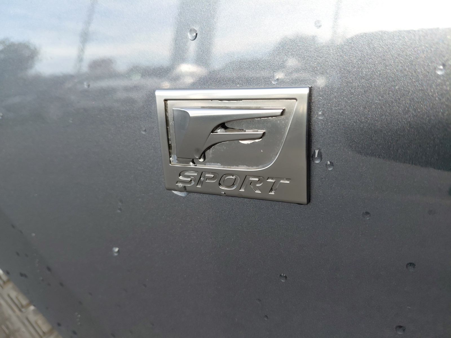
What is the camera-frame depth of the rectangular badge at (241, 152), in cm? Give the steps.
Edges: (160, 145), (307, 145)
Actual span across the view ≈ 6.3 cm
Span in the image = 307 − 160 = 147 px
Focal length ≈ 330 px
Distance from the camera = focal length × actual span ÷ span in the image = 330 × 6.3 ÷ 147 = 14.1 cm
